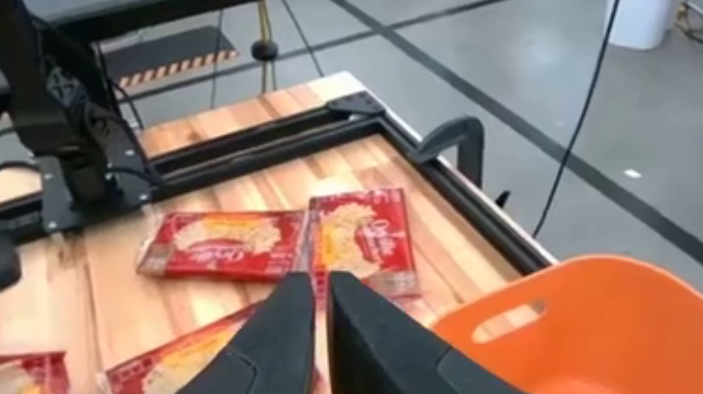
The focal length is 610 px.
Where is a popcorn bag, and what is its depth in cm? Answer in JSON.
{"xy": [227, 245], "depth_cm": 63.7}
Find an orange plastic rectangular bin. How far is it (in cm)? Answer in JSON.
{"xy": [634, 353], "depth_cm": 41.6}
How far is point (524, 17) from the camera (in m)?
3.016
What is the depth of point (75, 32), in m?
0.925
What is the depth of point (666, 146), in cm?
205.2
